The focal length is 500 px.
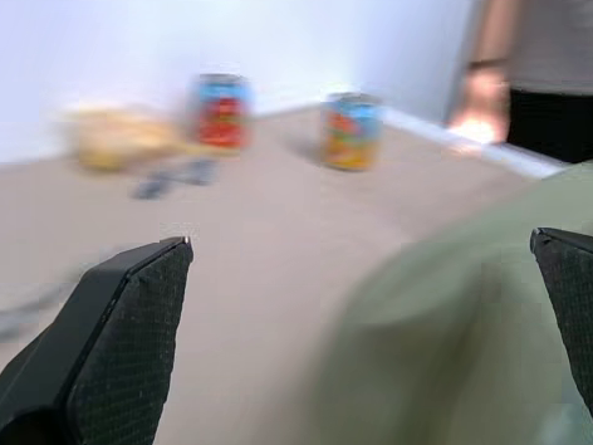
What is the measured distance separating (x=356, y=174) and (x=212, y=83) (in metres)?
0.21

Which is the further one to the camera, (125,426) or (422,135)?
(422,135)

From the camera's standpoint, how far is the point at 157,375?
0.274ft

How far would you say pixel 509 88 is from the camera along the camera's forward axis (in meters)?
1.14

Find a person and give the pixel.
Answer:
[586,34]

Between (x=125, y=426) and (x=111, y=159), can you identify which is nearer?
(x=125, y=426)

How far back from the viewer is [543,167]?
28.98 inches

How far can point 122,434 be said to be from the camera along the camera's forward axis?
0.07 metres

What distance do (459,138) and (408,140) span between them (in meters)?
0.10

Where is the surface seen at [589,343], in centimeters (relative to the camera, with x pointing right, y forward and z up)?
(5.0, 8.1, -2.1)

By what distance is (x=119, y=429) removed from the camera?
0.07 metres

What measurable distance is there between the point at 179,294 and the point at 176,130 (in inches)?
22.75

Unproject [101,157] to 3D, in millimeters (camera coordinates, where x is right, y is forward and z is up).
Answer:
(-206, 533, 69)

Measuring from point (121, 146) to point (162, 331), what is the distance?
48.8 cm

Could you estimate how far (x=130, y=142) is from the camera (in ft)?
1.77

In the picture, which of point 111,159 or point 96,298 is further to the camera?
point 111,159

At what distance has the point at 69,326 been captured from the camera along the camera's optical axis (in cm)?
6.8

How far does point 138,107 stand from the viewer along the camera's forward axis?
0.64 metres
